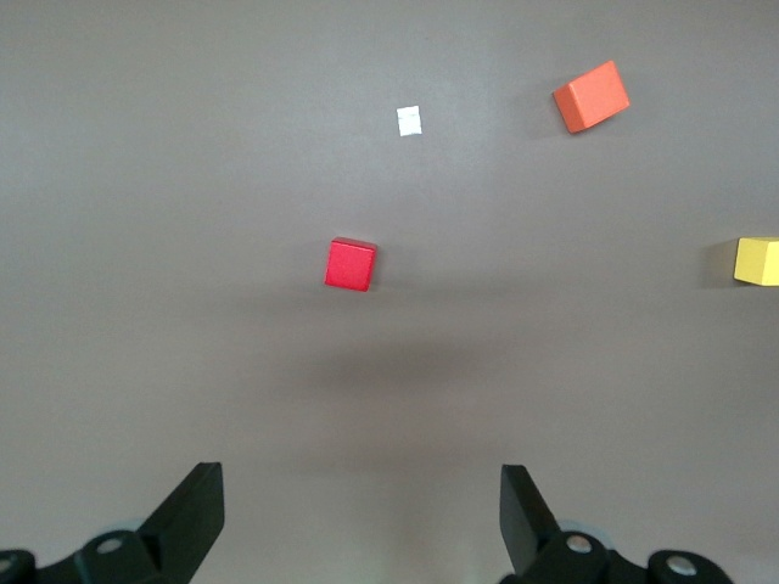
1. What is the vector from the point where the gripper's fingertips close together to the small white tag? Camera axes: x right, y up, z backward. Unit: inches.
(1.1, 10.0, -14.1)
